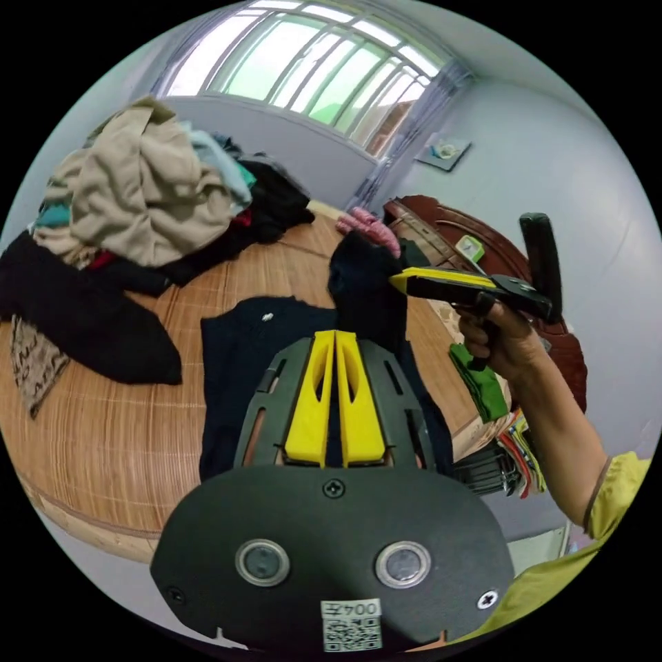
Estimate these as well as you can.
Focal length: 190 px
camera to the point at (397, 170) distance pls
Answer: 1548 millimetres, roughly.
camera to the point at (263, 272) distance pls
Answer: 443 millimetres, roughly.
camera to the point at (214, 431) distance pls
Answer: 190 millimetres, roughly.
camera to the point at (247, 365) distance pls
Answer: 269 millimetres, roughly.
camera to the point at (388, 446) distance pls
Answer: 63 millimetres, roughly.
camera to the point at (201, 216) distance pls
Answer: 281 millimetres, roughly.
